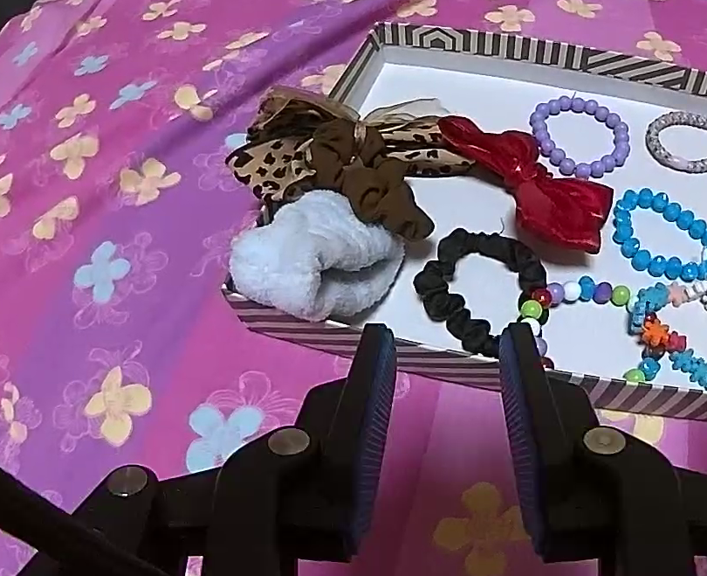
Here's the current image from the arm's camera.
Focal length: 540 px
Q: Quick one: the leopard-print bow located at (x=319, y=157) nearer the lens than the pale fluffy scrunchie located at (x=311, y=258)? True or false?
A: False.
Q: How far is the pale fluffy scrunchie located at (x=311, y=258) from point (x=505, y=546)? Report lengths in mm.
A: 140 millimetres.
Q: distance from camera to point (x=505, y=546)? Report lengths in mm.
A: 197 millimetres.
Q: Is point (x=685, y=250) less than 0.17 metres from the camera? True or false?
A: False.
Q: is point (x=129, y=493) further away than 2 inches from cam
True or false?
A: True.
